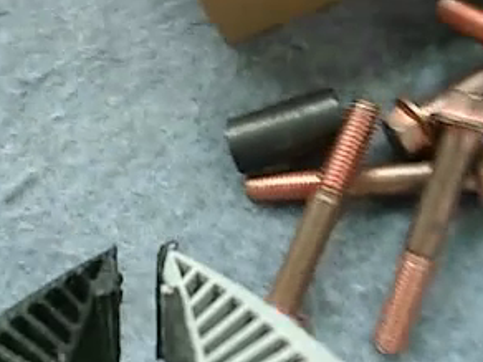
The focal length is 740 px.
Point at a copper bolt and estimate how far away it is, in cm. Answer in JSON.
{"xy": [409, 126], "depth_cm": 20.7}
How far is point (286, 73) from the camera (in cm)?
24.0
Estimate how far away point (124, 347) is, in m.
0.235
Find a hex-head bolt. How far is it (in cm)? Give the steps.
Pixel: (472, 118)
Edge pixels: (404, 349), (476, 96)
Size in pixels = √((476 - 404)² + (349 - 96)²) = 263 px
Physical size ≈ 7.2 cm
Distance from the camera = focal length × physical size / size in pixels = 740 × 7.2 / 263 = 20.3 cm
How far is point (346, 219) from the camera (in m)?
0.222
